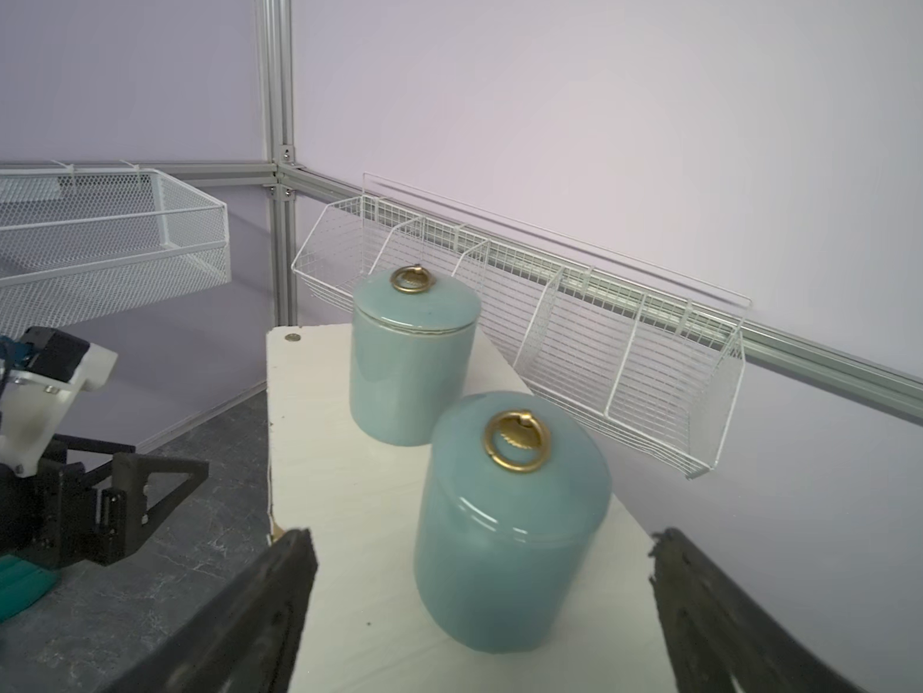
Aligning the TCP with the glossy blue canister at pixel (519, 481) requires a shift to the right.
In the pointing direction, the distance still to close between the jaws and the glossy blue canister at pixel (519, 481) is 4.1cm.
